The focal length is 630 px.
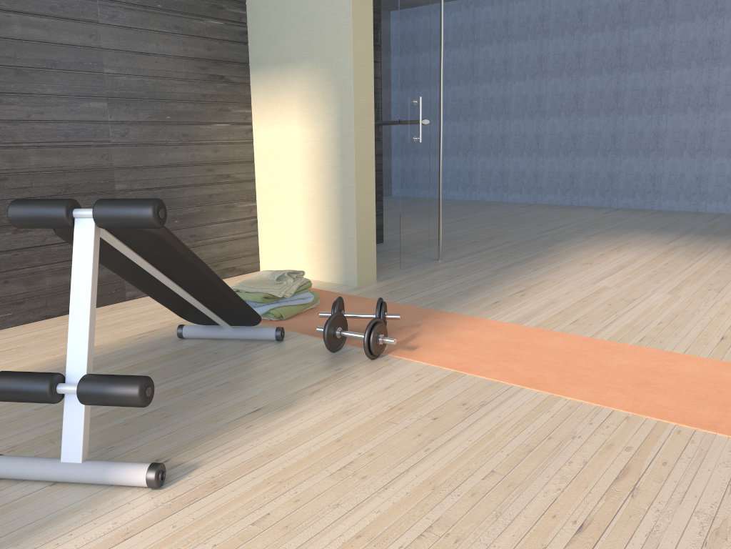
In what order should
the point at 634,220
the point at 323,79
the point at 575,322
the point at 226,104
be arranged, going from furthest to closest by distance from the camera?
1. the point at 634,220
2. the point at 226,104
3. the point at 323,79
4. the point at 575,322

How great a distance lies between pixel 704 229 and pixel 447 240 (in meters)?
2.52

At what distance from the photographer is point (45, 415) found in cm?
214

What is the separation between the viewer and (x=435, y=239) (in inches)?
183

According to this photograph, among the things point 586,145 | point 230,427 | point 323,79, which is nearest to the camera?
point 230,427

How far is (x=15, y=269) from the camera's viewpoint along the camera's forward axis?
3165 millimetres

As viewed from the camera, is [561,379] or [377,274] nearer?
[561,379]

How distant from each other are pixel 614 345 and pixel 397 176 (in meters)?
2.51

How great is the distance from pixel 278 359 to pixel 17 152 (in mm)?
1709

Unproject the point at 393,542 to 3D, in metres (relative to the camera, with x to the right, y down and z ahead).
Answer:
(0.06, 0.61, 1.44)

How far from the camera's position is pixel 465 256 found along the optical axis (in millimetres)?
4886

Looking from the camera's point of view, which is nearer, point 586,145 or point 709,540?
point 709,540

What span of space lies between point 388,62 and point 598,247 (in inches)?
88.3

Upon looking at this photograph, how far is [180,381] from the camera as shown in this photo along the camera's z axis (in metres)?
2.43

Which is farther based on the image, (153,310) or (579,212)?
(579,212)

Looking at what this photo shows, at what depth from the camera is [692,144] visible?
7333mm

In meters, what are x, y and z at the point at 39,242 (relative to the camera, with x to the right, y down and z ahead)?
(-1.67, -0.16, 3.24)

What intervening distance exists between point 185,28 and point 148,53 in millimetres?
310

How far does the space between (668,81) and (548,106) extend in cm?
146

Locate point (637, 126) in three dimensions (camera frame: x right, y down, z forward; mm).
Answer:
(3292, -1795, 7672)

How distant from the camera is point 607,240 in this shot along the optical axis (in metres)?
5.50

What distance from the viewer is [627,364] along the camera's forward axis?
99.4 inches

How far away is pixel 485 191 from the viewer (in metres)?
9.08
